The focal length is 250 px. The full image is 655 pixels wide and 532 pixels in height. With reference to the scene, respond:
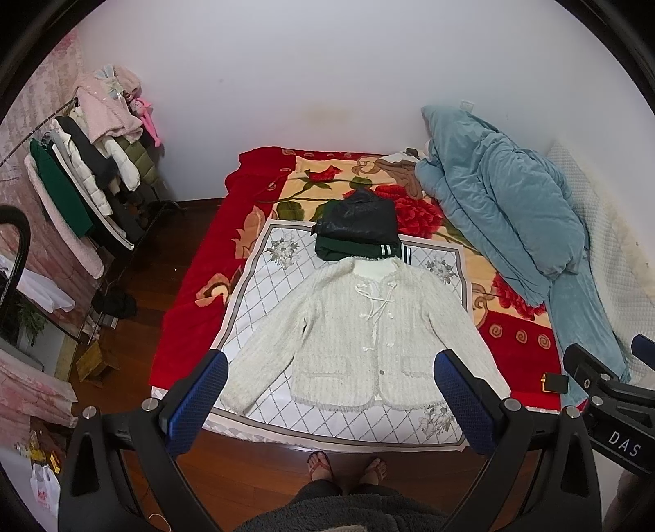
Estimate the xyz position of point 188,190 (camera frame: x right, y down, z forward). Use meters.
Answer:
(-1.157, -0.712, 1.745)

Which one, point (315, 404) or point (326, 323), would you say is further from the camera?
point (326, 323)

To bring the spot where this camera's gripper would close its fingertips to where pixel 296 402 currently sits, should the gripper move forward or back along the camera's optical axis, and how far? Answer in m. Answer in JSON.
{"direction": "forward", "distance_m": 0.514}

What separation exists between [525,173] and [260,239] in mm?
1156

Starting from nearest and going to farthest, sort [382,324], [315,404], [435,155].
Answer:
[315,404] → [382,324] → [435,155]

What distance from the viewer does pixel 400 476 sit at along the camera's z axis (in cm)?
83.1

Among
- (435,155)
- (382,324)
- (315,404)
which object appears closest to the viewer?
(315,404)

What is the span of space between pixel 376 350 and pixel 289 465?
71.5 centimetres

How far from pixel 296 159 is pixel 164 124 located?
1.028 m

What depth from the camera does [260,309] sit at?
2.716 feet

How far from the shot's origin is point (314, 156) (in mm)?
1358

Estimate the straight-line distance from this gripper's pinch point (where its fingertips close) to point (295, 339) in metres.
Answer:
0.650

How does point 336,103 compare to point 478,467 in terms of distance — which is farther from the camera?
point 336,103

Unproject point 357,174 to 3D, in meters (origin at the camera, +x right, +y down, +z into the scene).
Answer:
(0.158, -0.552, 1.270)

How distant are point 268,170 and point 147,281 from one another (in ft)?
3.784

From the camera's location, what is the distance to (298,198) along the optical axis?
1.135 metres

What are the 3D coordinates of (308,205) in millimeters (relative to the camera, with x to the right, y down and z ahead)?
(-92, -324, 1108)

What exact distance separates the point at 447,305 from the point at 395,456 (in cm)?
72.6

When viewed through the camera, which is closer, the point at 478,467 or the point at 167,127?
the point at 478,467

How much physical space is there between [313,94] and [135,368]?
1.884m

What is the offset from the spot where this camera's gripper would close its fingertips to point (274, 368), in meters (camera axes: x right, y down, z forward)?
(-0.162, 0.240, 0.569)

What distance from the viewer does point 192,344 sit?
0.740 meters

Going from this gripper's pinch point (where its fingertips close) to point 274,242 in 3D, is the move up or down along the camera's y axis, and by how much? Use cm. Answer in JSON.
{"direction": "up", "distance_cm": 17.4}

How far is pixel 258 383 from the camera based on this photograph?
2.204ft

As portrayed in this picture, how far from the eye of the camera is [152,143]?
50.08 inches

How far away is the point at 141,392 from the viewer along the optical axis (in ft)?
3.335

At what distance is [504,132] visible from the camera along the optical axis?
107.4cm
